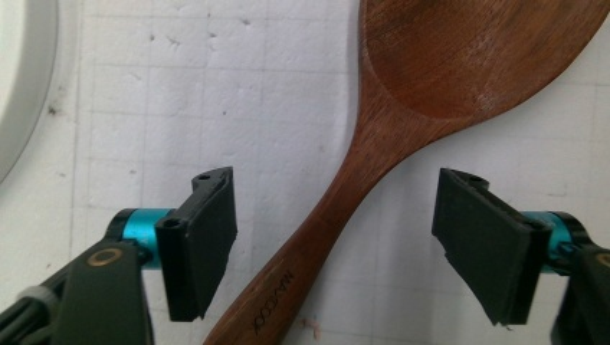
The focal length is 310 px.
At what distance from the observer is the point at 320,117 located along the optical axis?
4.73 inches

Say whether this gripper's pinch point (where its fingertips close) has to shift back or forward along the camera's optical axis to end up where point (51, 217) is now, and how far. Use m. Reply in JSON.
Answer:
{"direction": "forward", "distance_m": 0.018}

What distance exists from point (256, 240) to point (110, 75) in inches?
3.59

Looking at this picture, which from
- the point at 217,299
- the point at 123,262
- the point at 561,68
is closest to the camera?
the point at 123,262

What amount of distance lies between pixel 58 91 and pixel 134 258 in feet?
0.36

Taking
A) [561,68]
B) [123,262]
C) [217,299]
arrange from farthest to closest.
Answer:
[217,299] > [561,68] > [123,262]

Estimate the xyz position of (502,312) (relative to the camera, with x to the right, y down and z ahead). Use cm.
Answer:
(4.0, 2.8, 6.2)

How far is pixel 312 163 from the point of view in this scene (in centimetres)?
12.1

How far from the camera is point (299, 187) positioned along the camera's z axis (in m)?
0.12

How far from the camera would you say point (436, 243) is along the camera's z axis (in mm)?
117

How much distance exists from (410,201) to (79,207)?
0.443ft

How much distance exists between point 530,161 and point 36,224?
7.86 inches

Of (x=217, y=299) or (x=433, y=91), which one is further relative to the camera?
(x=217, y=299)

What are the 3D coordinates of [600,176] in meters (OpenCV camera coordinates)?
(0.106, 0.001, 0.111)

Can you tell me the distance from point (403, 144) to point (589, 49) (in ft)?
0.25

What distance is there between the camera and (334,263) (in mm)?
121

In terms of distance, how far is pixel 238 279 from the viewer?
12.4 cm

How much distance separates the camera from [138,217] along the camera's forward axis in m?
0.07

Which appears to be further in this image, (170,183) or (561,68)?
(170,183)

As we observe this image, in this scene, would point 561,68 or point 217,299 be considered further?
point 217,299

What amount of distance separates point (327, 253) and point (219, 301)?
1.98 inches

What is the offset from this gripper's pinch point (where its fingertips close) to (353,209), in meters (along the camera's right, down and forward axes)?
(0.007, 0.005, -0.005)

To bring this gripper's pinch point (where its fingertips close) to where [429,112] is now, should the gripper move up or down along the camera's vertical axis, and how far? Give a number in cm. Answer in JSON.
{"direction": "up", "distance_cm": 2.7}

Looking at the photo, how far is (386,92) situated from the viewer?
10.4cm

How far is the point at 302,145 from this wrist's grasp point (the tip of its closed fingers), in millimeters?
22

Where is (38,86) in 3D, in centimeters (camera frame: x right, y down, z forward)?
(-11.0, -3.5, 12.7)

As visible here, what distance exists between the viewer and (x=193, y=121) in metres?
0.12
